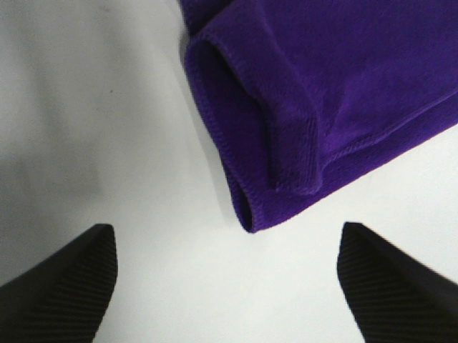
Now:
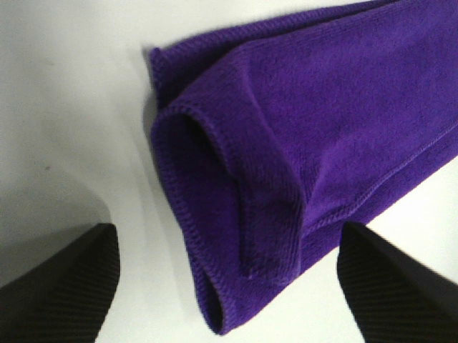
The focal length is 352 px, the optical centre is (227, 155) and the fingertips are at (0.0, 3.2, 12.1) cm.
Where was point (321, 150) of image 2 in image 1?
[344, 79]
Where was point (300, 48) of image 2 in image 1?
out of view
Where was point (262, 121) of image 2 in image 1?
[274, 45]
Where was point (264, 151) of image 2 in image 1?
[275, 71]
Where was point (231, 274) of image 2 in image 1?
[260, 185]
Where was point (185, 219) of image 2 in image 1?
[218, 136]
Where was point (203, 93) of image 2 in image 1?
[220, 22]
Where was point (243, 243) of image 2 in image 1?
[270, 161]
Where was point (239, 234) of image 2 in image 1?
[267, 154]
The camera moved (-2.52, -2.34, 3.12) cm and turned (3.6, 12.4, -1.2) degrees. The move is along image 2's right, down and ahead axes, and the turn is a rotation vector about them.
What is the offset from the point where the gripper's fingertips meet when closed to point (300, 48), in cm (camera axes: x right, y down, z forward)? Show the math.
In image 1: out of view, so can't triangulate
Estimated depth ≈ 14.4 cm
Right of the camera = (x − centre x) × depth ÷ focal length = (300 − 227) × 14.4 ÷ 352 = 3.0 cm
Down from the camera = (y − centre y) × depth ÷ focal length = (48 − 155) × 14.4 ÷ 352 = -4.4 cm
From the fingertips = (right, down, depth) − fingertips = (3.0, -4.4, 14.4) − (0.0, 3.2, 12.1) = (3.0, -7.6, 2.3) cm
Is that point where the fingertips would close? no
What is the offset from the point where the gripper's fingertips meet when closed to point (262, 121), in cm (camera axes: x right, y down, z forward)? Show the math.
In image 1: (274, 45)
Lens distortion: small
Without the rotation = (274, 45) rotated by (-3.6, -12.4, 1.2) degrees = (199, 70)
Disparity in x = 199 − 262 = -63 px
Pixels from centre = 199 − 227 = -28 px
Depth = (focal length × move right − pixels from centre × move ahead) ÷ disparity = (352 × (-2.52) − (-28) × 3.12) ÷ (-63) = (-887.04 − (-87.36)) ÷ (-63) = -799.68 ÷ (-63) = 12.7 cm
Right of the camera = (x − centre x) × depth ÷ focal length = (262 − 227) × 12.7 ÷ 352 = 1.3 cm
Down from the camera = (y − centre y) × depth ÷ focal length = (121 − 155) × 12.7 ÷ 352 = -1.2 cm
From the fingertips = (right, down, depth) − fingertips = (1.3, -1.2, 12.7) − (0.0, 3.2, 12.1) = (1.3, -4.4, 0.6) cm
Is that point where the fingertips would close? no
